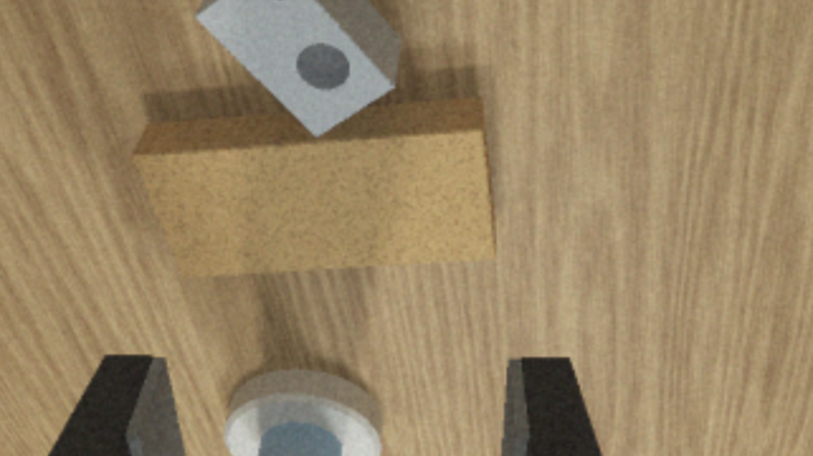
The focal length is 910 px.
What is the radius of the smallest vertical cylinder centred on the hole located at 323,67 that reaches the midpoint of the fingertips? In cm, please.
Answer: about 7.7 centimeters
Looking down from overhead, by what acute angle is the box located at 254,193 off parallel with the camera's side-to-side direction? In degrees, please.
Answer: about 8 deg
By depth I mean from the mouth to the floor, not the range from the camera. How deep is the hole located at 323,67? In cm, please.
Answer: about 1.2 centimeters
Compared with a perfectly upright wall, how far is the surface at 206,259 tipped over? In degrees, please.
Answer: about 90 deg
